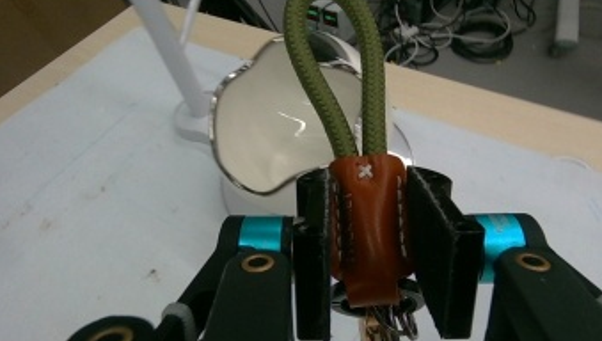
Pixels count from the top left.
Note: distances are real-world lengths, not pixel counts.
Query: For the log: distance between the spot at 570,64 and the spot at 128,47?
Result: 136 centimetres.
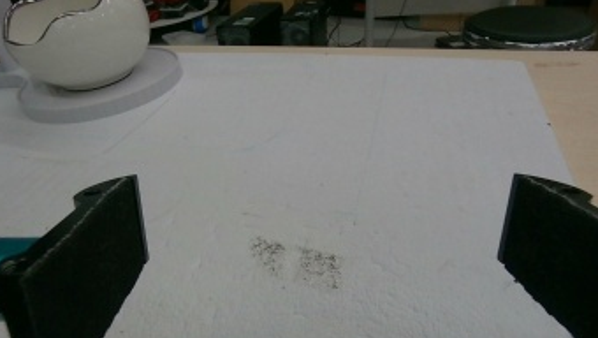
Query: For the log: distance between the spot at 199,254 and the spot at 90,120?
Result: 22 centimetres.
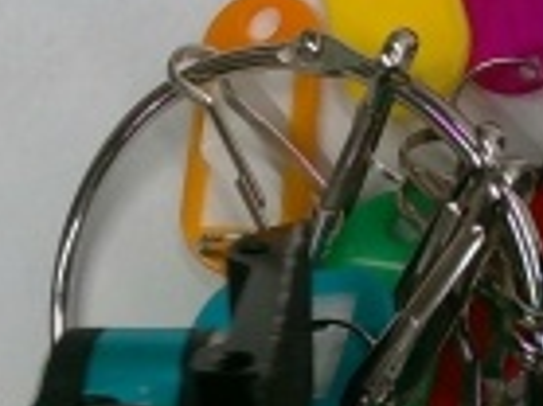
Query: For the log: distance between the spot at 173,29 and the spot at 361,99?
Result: 5 centimetres.
